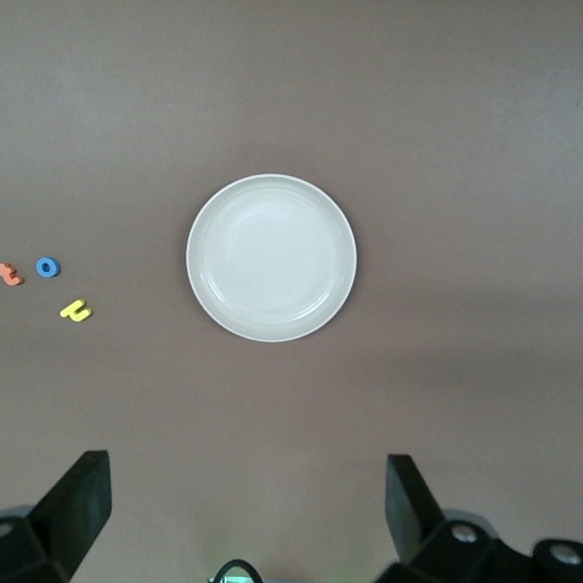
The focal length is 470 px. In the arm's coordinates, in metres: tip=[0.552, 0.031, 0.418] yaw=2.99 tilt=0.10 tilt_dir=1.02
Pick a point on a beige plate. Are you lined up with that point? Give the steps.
Beige plate: at (270, 256)
Going straight down, the gripper lands at: (284, 270)
Offset right in the image ≈ -0.018 m
Offset up in the image ≈ 0.017 m
Image right, in the arm's axes = (cos(yaw), sin(yaw)) = (cos(2.99), sin(2.99)) = (-0.989, 0.151)
Image up, in the arm's axes = (-sin(yaw), cos(yaw)) = (-0.151, -0.989)
Move = offset right × image right + offset up × image up = -0.018 × (-0.989, 0.151) + 0.017 × (-0.151, -0.989) = (0.015, -0.020) m
Goal = tip + move = (0.552, 0.031) + (0.015, -0.020) = (0.567, 0.011) m
Distance to move = √(0.015² + (-0.020)²) = 0.025 m
Lined up (within 0.02 m)? 0.025 ≥ 0.02, so no
